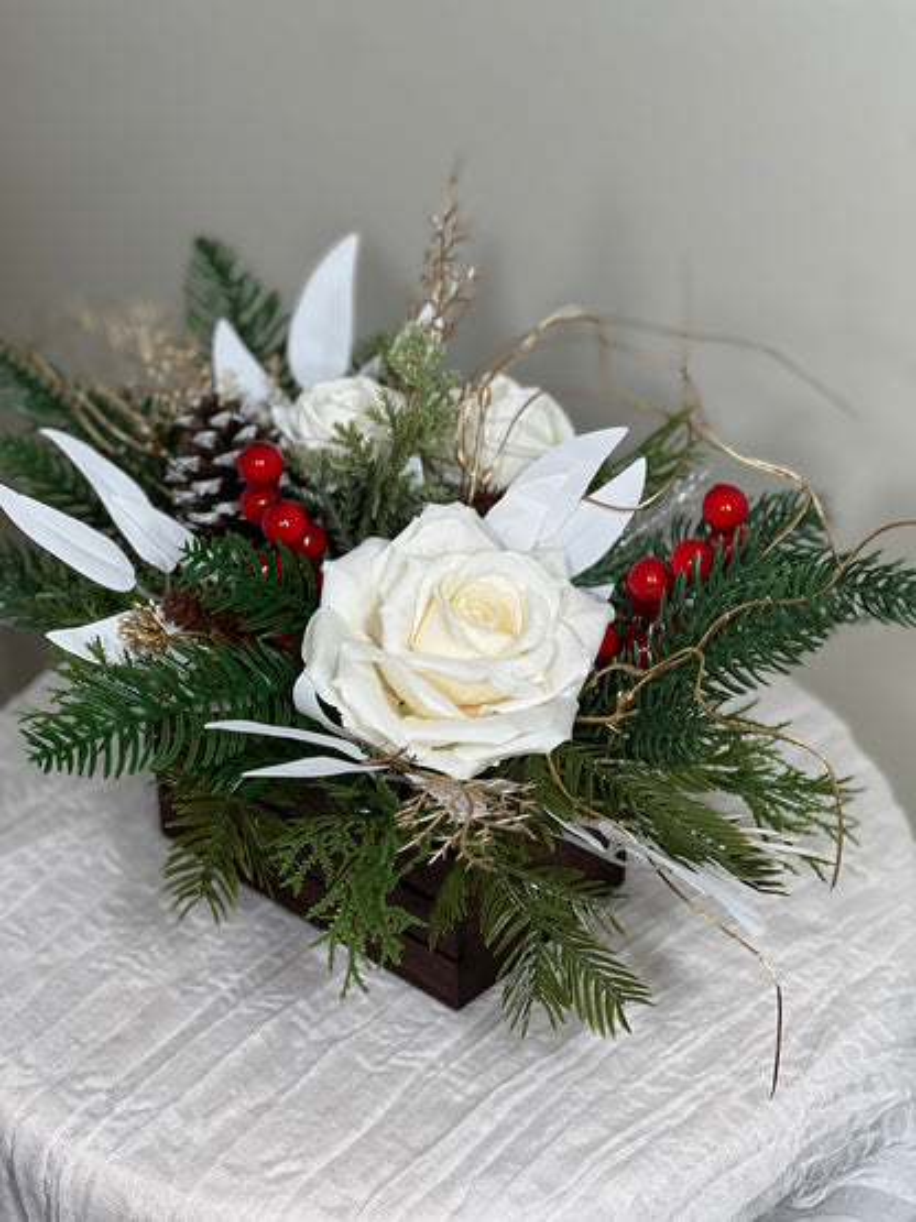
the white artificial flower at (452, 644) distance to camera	26.8 inches
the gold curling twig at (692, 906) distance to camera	26.7 inches
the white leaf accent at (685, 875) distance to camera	27.0 inches
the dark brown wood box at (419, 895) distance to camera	28.9 inches
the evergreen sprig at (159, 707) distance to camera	27.6 inches
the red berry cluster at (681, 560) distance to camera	29.2 inches
